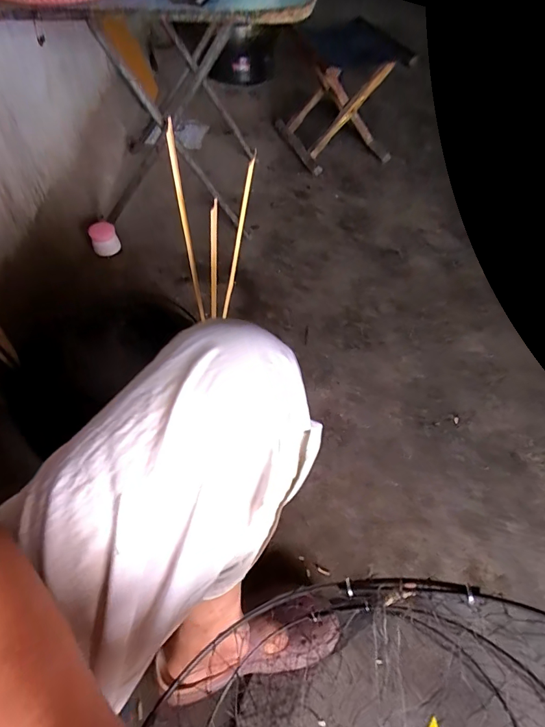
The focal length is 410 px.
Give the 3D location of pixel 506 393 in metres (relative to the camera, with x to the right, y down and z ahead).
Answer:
(0.462, 0.060, 0.814)

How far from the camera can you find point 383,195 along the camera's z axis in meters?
1.202

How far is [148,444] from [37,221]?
2.603ft

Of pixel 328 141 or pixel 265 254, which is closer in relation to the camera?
pixel 265 254

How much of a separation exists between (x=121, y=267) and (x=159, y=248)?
0.337 feet

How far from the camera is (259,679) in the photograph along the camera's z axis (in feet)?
1.742

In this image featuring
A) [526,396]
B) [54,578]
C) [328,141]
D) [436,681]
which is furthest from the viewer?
[328,141]

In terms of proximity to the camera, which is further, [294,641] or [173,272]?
[173,272]

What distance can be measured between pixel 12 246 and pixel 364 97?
1.024 meters

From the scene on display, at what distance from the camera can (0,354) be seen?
659mm

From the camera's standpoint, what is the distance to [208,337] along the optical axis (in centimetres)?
30.3

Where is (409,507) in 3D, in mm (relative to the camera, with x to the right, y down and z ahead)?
(229, 241, 688)

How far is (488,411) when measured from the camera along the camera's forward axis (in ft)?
2.592

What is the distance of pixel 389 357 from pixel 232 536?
1.986 ft

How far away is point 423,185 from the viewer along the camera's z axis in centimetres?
123.6

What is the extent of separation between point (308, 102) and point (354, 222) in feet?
1.726

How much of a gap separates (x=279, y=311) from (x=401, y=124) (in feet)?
3.098

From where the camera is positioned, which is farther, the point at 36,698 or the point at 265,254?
the point at 265,254

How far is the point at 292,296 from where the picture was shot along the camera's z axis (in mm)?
949

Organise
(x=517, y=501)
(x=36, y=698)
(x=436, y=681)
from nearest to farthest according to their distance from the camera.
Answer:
(x=36, y=698) → (x=436, y=681) → (x=517, y=501)

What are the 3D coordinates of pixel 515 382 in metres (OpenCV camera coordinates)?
(0.488, 0.038, 0.828)

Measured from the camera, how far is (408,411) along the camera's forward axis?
2.559 feet

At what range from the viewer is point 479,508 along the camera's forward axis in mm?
689
